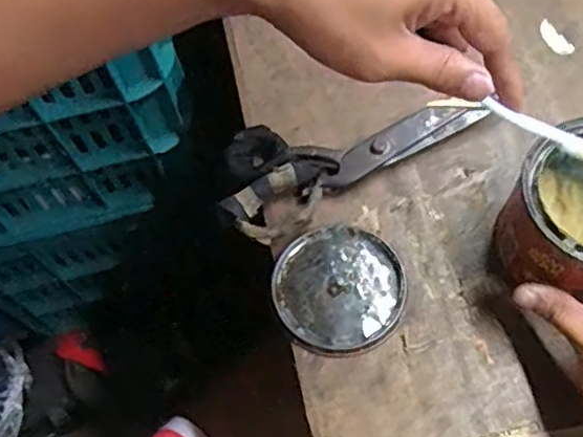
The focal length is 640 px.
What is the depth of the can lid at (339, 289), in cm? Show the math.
Edge pixels: (271, 289), (406, 289)
True size across the view ~ 9.6 cm
Size in pixels = 406 - 271 = 135 px
Depth = focal length * true size / size in pixels = 640 * 9.6 / 135 = 45.5 cm
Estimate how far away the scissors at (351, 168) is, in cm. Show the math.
Edge pixels: (252, 238), (477, 105)
True size across the view ~ 20.2 cm
Size in pixels = sqrt((477 - 252)**2 + (238 - 105)**2) = 261 px
Depth = focal length * true size / size in pixels = 640 * 20.2 / 261 = 49.5 cm
